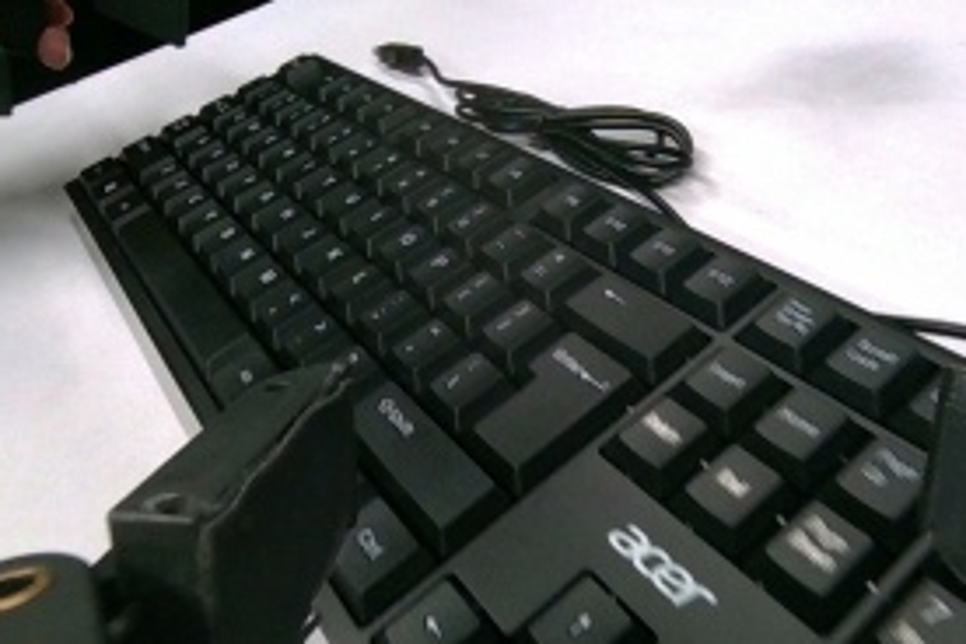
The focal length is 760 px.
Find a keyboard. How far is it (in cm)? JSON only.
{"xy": [642, 582], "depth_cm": 13.4}
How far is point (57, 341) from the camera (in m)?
0.262
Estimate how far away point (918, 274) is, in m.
0.195
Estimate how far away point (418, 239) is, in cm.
22.3
